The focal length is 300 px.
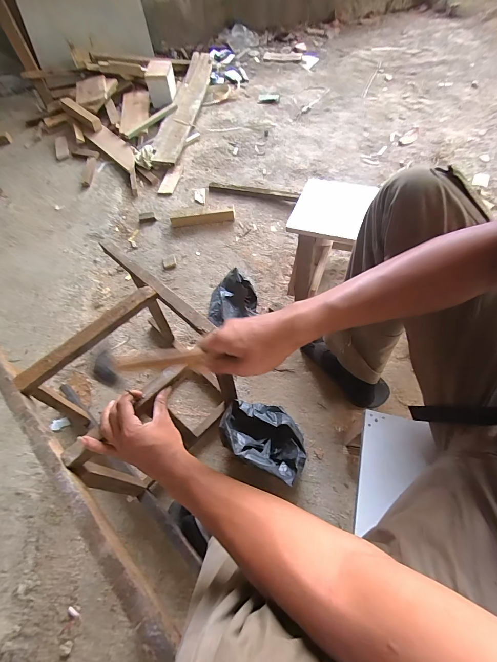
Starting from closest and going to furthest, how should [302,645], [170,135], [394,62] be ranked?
[302,645] → [170,135] → [394,62]

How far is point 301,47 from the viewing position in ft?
5.54

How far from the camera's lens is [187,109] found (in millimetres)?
1429

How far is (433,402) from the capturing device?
45.3 centimetres

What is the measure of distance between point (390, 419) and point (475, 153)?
4.195ft

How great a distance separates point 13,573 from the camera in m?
0.62

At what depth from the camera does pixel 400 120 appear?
52.78 inches

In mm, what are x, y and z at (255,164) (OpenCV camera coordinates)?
(30, -719, 1276)

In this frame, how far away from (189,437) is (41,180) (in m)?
1.28

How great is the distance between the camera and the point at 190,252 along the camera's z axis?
3.438 feet

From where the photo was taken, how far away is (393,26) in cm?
176.4

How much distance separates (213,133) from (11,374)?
4.449ft

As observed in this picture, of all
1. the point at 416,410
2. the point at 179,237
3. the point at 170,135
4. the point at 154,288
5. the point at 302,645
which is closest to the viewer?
the point at 302,645

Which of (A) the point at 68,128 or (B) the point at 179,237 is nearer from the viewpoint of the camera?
(B) the point at 179,237

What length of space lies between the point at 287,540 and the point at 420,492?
231 mm

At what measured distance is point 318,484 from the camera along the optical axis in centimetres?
67.3

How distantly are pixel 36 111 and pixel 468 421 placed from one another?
223.4 centimetres

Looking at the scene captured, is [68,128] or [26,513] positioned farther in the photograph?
[68,128]

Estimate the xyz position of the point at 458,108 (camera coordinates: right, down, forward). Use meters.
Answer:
(0.981, -1.038, 1.381)

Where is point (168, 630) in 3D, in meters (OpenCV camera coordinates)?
(-0.085, 0.318, 0.315)

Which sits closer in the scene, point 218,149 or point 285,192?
point 285,192

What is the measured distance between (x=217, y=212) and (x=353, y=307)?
90.1 cm

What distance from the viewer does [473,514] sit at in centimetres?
32.9
